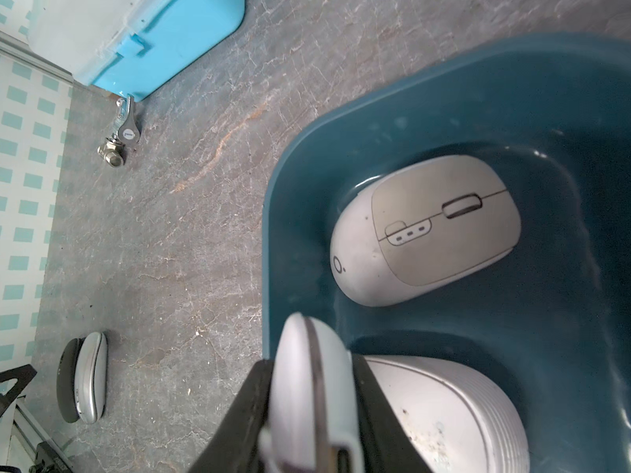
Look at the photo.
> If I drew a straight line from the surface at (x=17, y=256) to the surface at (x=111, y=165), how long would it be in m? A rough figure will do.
0.42 m
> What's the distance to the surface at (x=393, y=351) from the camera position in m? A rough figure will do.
0.17 m
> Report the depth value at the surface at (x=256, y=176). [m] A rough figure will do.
0.26 m
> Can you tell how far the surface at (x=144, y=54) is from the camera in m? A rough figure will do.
0.31 m
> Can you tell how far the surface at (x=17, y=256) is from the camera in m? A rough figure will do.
0.58 m
